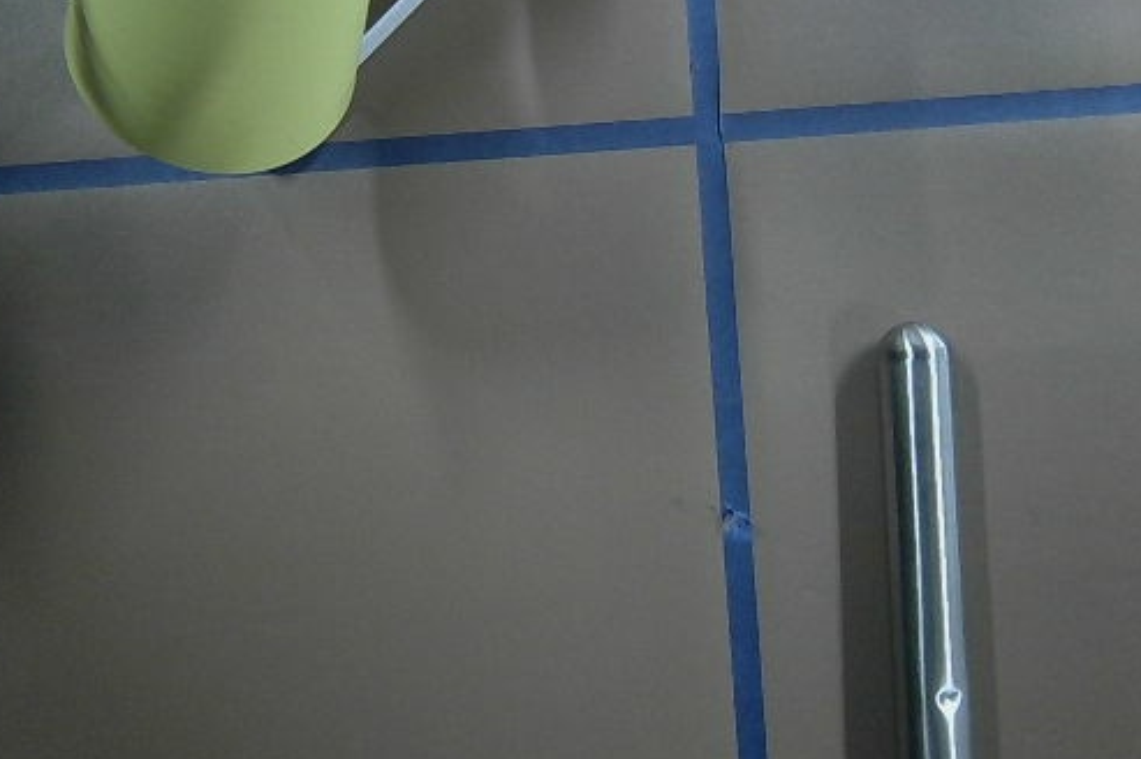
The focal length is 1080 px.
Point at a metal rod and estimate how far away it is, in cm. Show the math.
Position in the image: (915, 378)
Opposite edges: (900, 585), (962, 581)
Size in pixels = √((962 − 900)² + (585 − 581)²) = 62 px
Real size ≈ 2.0 cm
Depth = focal length × real size ÷ size in pixels = 1080 × 2.0 ÷ 62 = 34.8 cm
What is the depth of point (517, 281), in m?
0.368
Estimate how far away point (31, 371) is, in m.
0.373
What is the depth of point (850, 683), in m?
0.363
